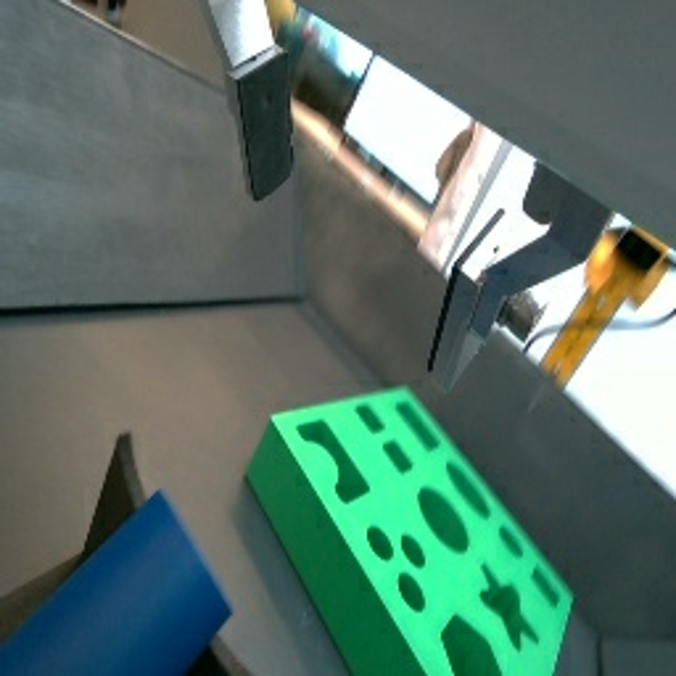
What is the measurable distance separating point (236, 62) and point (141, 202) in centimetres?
31.7

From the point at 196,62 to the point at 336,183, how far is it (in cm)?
43.4

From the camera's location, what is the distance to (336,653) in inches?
10.96

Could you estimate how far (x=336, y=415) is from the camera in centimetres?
37.4

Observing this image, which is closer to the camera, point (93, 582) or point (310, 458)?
point (93, 582)

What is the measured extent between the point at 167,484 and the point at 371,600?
153mm

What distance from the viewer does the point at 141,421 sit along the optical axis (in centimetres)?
31.5

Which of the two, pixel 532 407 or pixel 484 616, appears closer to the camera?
pixel 484 616

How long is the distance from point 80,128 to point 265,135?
30.5 centimetres

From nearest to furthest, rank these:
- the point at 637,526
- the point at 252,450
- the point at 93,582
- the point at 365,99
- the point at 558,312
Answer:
the point at 93,582
the point at 252,450
the point at 637,526
the point at 558,312
the point at 365,99

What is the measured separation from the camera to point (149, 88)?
1.424 feet

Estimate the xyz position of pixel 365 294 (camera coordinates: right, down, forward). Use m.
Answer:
(0.052, -0.048, 0.604)

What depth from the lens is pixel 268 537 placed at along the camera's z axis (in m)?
0.310

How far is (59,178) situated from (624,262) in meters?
0.618

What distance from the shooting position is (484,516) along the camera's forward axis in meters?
0.421

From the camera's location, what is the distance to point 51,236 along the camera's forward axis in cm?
33.4

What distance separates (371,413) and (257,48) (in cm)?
31.7

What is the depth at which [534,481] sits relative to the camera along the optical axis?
0.504 meters

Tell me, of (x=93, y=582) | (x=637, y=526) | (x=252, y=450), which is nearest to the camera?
(x=93, y=582)

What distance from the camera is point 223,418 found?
36.9cm

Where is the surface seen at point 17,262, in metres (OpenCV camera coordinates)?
(-0.239, -0.043, 0.311)

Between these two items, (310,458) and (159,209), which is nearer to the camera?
(310,458)

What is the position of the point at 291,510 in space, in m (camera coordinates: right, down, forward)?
(-0.029, 0.097, 0.307)
